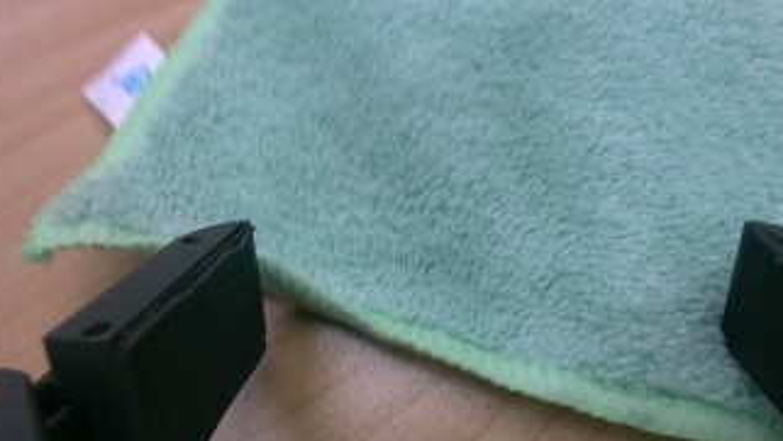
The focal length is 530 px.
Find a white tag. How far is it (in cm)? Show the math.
Pixel: (125, 76)
Edge pixels: (98, 108), (159, 50)
Size in pixels = √((159 − 98)² + (108 − 50)²) = 84 px
Actual size ≈ 2.1 cm
Distance = focal length × actual size / size in pixels = 530 × 2.1 / 84 = 13.2 cm
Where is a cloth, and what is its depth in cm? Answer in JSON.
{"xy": [554, 144], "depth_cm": 10.4}
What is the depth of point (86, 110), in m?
0.13
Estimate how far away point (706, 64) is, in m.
0.11
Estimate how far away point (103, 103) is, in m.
0.13
